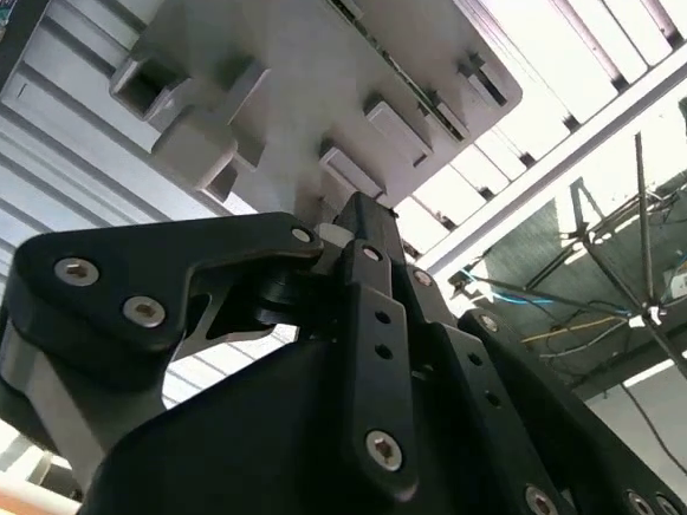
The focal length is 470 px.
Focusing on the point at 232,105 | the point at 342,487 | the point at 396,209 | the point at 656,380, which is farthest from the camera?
the point at 656,380

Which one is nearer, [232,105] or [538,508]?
[538,508]

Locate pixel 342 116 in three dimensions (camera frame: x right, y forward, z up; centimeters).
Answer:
(-0.1, 33.4, 10.2)

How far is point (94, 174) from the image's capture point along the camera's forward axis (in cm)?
36.6

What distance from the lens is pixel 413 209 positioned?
0.386 m

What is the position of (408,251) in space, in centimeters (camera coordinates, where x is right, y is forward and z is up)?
(5.7, 41.2, 0.6)

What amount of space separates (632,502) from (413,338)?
51 millimetres

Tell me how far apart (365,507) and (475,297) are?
4.731 ft

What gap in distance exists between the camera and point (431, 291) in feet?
0.420

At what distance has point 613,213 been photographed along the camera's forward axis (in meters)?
1.317

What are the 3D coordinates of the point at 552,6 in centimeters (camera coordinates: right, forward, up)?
(13.7, 30.2, 16.5)

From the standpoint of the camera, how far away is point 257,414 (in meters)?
0.070

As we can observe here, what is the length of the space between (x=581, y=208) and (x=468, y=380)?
1393 millimetres

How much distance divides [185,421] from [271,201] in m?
0.319

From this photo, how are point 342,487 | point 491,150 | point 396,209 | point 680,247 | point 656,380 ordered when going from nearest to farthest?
point 342,487
point 491,150
point 396,209
point 680,247
point 656,380

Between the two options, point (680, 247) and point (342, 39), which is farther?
point (680, 247)

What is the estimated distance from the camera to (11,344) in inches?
2.93

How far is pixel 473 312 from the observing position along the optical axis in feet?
0.409

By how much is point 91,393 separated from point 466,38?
1.023 feet

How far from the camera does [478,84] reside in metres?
0.300

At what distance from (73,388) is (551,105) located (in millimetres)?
357

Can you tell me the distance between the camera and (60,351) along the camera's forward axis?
0.070 metres

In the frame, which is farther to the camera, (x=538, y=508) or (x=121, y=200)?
(x=121, y=200)
